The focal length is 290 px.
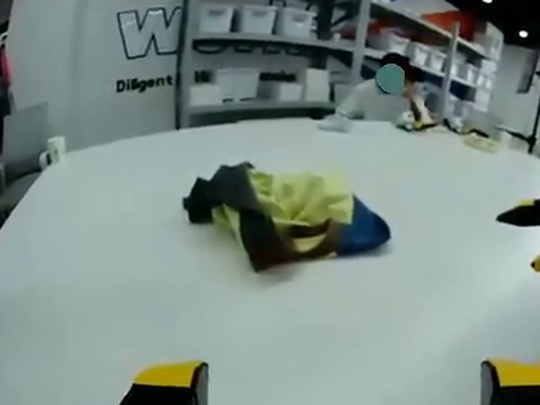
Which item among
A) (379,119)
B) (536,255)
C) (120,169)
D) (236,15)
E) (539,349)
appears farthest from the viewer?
(236,15)

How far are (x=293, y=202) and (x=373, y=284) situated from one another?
17.0cm

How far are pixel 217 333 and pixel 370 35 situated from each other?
338.0 centimetres

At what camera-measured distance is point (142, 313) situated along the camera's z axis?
0.270 m

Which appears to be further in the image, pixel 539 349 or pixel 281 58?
pixel 281 58

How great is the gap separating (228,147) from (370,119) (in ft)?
3.355

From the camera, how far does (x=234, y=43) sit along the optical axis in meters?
2.509

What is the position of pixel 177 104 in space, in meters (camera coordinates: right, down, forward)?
(-0.892, -0.904, 2.541)

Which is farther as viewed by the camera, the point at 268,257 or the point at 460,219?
the point at 460,219

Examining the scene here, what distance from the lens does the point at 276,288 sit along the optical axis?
308mm

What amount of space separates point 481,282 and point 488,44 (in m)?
5.144

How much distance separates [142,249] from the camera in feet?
1.223

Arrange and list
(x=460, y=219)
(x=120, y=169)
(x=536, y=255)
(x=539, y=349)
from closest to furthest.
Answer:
(x=539, y=349) < (x=536, y=255) < (x=460, y=219) < (x=120, y=169)

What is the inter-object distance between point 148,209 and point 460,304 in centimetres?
48.5

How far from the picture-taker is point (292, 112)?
2884 millimetres

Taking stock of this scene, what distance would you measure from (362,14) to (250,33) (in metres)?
1.076

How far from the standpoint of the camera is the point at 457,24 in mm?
2715

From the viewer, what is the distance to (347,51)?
2714mm

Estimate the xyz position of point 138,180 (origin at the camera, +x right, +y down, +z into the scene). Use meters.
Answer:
(-0.292, -0.053, 0.601)

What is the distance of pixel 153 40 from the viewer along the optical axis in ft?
7.241

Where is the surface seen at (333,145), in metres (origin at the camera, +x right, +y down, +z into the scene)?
(0.188, -0.174, 0.870)

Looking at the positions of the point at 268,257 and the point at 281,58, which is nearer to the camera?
the point at 268,257

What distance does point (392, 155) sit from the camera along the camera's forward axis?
0.824 m
